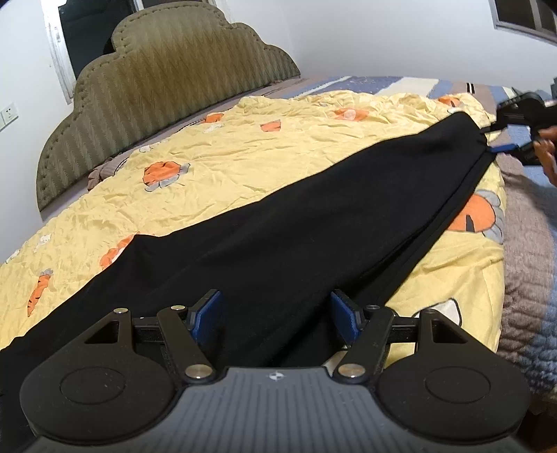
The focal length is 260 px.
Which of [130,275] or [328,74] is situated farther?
[328,74]

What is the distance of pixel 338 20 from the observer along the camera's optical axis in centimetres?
146.8

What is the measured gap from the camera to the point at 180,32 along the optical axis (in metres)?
1.134

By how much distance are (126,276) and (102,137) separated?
120.8cm

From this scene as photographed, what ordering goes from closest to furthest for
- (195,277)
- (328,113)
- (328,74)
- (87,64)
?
1. (195,277)
2. (328,113)
3. (87,64)
4. (328,74)

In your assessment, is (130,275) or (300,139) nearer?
(130,275)

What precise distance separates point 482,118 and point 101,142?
4.941ft

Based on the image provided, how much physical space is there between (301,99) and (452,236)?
79.7cm

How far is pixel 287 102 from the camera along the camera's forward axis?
32.87 inches

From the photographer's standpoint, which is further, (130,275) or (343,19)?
(343,19)

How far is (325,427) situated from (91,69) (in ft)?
4.936

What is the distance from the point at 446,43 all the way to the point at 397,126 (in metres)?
1.505

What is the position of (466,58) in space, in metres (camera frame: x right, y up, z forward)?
(1.236, 1.131, 1.061)

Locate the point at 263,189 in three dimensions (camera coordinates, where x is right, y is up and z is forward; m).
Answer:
(-0.017, 0.056, 0.338)

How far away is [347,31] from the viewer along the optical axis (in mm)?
1497

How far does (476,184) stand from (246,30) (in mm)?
1903

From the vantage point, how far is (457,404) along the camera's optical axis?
0.040m

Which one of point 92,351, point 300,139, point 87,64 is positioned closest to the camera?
point 92,351

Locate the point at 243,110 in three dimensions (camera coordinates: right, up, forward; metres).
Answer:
(-0.122, 0.454, 0.903)

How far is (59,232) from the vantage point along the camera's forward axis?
43.4 centimetres

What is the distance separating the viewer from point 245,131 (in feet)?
1.897

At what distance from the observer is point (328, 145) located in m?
0.407

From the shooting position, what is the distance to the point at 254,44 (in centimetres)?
154.7
